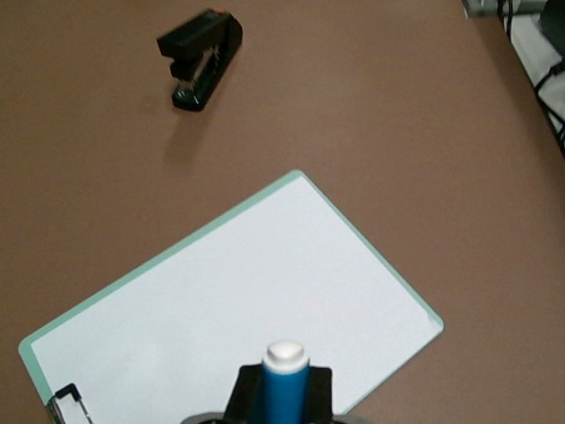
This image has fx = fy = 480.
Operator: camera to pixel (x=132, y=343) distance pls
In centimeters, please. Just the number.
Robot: 42.9
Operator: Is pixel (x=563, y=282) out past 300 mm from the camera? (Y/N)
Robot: Y
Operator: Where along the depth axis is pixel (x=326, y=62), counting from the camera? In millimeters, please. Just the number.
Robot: 603
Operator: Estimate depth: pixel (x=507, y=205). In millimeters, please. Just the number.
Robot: 480
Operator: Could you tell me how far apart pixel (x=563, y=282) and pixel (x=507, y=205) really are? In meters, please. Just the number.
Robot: 0.094
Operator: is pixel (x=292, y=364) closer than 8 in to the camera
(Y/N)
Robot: Y
